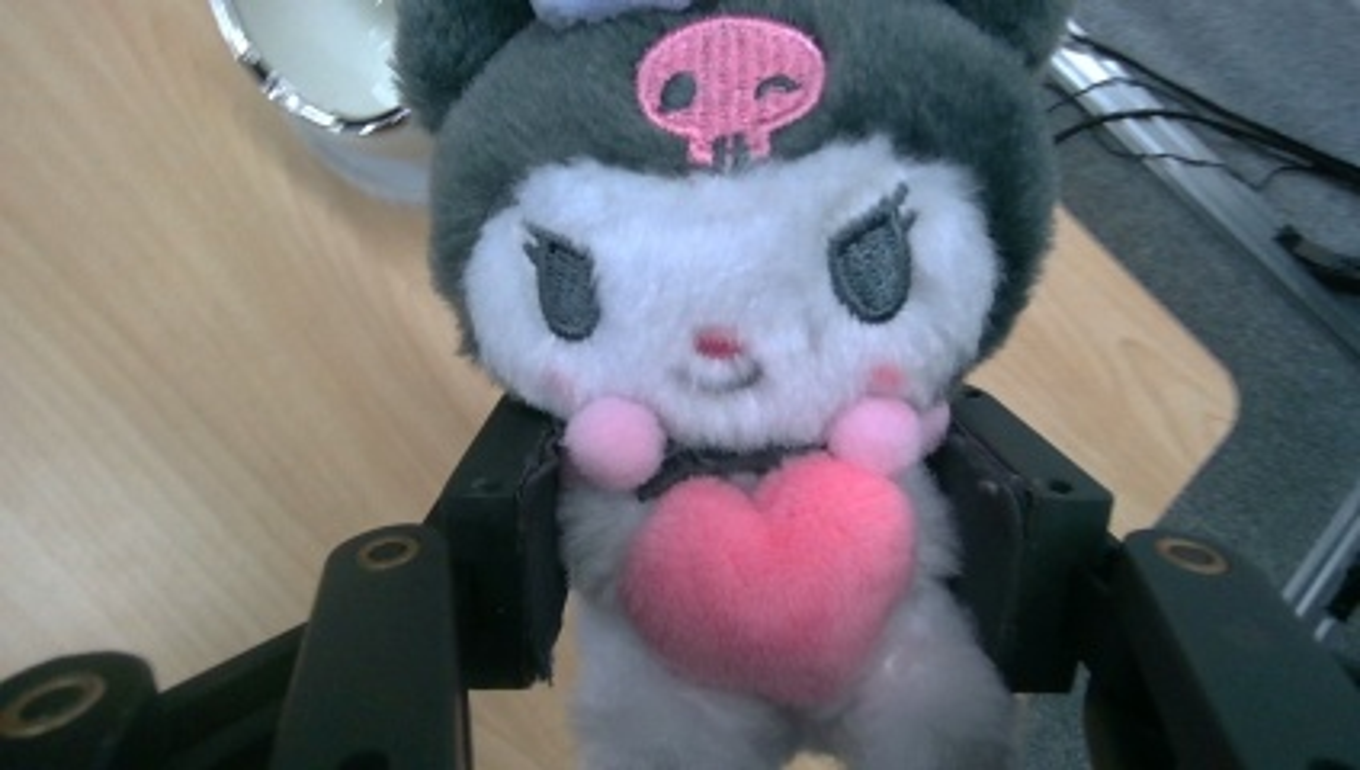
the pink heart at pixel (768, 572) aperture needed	2.6 cm
